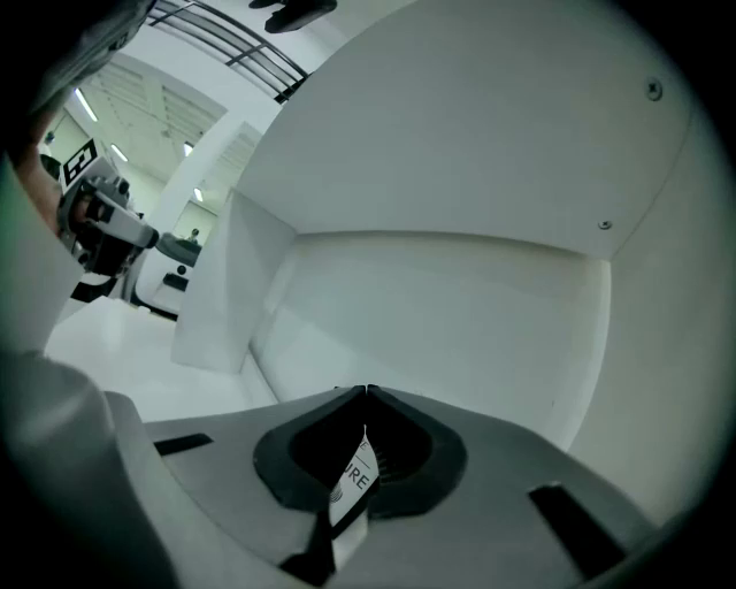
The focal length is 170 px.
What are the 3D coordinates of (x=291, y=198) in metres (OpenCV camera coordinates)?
(-0.158, -0.202, 0.307)

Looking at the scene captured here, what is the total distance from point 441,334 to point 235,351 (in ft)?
1.81

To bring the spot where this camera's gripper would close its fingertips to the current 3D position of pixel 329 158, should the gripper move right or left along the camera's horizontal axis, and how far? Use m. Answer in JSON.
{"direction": "left", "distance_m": 0.042}

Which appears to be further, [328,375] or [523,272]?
[328,375]

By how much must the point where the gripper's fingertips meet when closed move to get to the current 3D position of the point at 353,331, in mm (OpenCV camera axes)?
(-20, 5, 190)

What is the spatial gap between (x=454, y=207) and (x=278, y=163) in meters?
0.26

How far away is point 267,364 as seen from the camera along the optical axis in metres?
0.46

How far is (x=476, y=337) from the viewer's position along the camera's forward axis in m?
0.18

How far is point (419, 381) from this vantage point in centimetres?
20.8

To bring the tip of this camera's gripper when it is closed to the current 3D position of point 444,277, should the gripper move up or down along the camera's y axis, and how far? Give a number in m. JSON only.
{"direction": "up", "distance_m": 0.082}

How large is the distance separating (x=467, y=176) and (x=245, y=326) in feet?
1.92

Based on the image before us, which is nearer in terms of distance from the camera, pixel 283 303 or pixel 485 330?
pixel 485 330

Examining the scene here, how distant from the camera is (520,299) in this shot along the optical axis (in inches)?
6.44

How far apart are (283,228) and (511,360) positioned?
555 millimetres

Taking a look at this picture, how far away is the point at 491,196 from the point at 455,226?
0.224ft

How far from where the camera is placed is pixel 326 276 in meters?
0.39

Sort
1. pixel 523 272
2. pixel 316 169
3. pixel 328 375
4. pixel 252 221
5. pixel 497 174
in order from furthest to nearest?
pixel 252 221
pixel 328 375
pixel 316 169
pixel 523 272
pixel 497 174

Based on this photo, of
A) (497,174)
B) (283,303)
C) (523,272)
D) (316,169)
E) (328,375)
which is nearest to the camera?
(497,174)

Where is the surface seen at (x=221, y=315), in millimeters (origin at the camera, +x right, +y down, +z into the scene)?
(-395, 46, 381)

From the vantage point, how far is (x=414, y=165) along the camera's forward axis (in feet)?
0.48

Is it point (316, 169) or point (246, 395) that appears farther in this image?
point (246, 395)

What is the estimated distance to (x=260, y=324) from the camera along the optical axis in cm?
48.1

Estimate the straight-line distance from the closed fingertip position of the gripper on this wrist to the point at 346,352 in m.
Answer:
0.19

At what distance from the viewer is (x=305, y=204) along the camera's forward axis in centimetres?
31.0

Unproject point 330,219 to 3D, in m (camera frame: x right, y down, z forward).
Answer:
(-0.080, -0.163, 0.336)

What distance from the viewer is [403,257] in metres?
0.28

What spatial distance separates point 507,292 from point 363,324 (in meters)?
0.21
